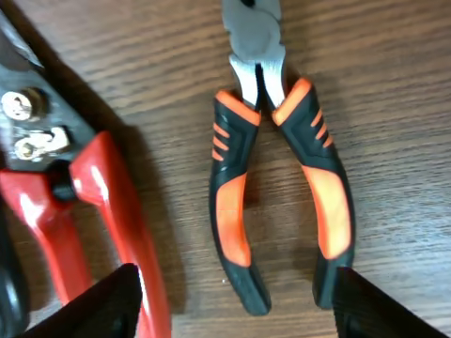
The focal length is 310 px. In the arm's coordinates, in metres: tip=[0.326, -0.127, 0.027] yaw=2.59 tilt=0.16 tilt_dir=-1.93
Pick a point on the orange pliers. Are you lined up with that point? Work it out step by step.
Orange pliers: at (232, 197)
Where the gripper would land: (237, 246)
Gap right in the picture ~ -0.003 m
Gap up in the picture ~ 0.020 m
Picture right, in the arm's axes = (cos(yaw), sin(yaw)) = (cos(2.59), sin(2.59)) = (-0.852, 0.524)
Picture up, in the arm's axes = (-sin(yaw), cos(yaw)) = (-0.524, -0.852)
Move = gap right * picture right + gap up * picture up = -0.003 * (-0.852, 0.524) + 0.020 * (-0.524, -0.852) = (-0.008, -0.019) m
New position = tip + move = (0.326, -0.127) + (-0.008, -0.019) = (0.318, -0.146) m
Distance to move = sqrt((-0.008)**2 + (-0.019)**2) = 0.021 m
Lined up (within 0.02 m)? 0.021 >= 0.02, so no
